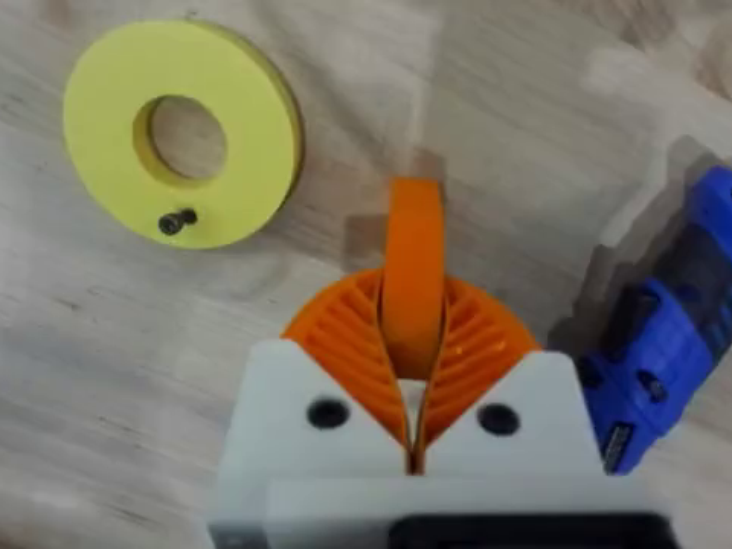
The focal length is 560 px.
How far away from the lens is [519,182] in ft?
0.77

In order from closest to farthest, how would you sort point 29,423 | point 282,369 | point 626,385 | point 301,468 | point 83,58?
point 301,468 → point 282,369 → point 83,58 → point 626,385 → point 29,423

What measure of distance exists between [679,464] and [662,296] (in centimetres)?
13.2

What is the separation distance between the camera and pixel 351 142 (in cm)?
23.3

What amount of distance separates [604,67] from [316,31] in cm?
11.4

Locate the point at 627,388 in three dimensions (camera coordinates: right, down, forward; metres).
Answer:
(0.111, 0.048, 0.232)

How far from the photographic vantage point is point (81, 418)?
302mm

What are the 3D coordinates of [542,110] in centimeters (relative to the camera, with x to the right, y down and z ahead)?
(7.2, -6.7, 22.3)

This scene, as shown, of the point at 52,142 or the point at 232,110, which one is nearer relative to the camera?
the point at 232,110

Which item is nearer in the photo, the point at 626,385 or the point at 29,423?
the point at 626,385

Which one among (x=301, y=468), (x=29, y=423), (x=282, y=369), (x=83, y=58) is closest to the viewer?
(x=301, y=468)

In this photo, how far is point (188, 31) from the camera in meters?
0.20

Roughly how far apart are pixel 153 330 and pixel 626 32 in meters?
0.25

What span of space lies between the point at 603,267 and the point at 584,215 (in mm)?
28

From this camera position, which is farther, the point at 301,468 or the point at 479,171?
the point at 479,171

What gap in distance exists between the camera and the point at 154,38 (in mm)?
205

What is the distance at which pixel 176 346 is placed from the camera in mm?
280

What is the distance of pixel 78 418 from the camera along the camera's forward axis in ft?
0.99

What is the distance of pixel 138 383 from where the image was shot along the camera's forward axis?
0.29 m

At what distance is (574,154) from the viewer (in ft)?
0.75

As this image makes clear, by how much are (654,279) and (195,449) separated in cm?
24.4

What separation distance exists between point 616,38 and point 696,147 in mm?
58

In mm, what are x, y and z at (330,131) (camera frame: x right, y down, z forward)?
(-15, -59, 231)
